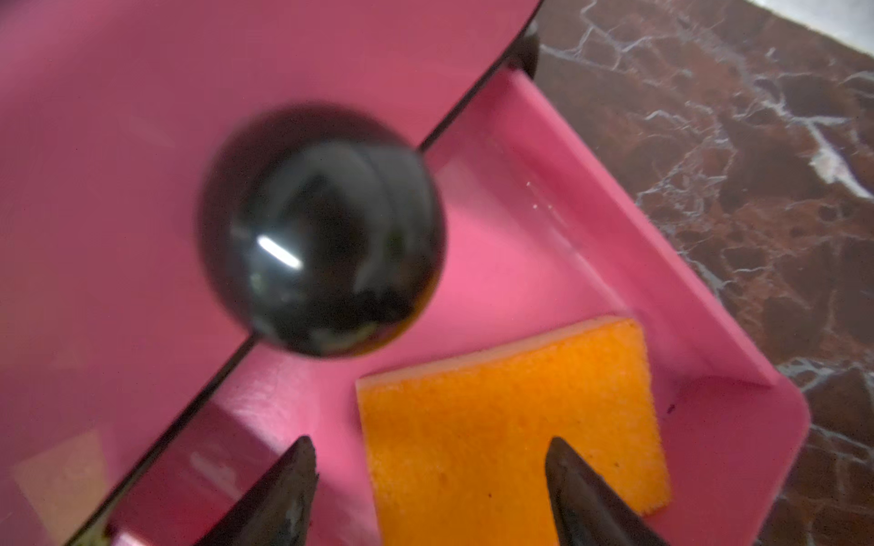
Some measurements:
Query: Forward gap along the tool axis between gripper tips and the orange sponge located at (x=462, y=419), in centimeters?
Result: 1.4 cm
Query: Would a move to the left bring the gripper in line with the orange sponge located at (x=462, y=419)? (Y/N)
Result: N
